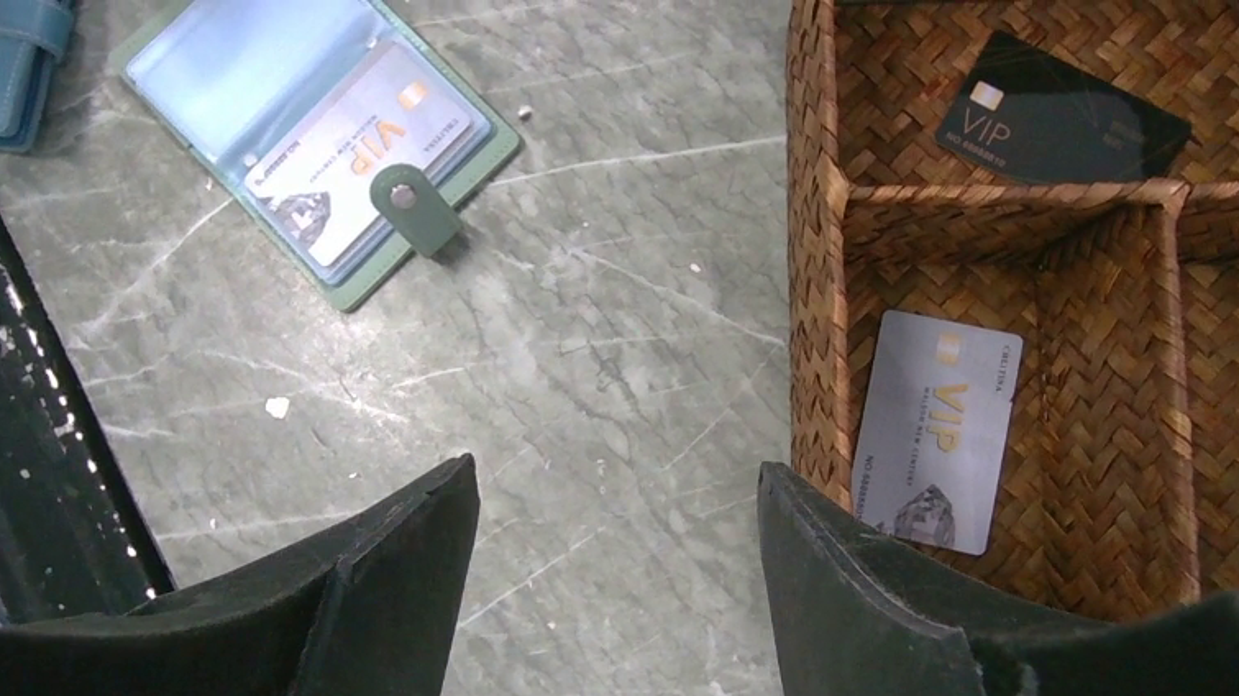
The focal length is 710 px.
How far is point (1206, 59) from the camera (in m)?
0.279
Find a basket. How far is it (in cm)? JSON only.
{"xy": [1131, 271], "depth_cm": 21.6}
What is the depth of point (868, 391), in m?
0.277
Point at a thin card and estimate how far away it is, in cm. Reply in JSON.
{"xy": [1044, 123], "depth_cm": 28.0}
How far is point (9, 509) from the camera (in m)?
0.299
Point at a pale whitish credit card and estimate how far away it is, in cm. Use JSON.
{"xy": [932, 427], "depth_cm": 27.3}
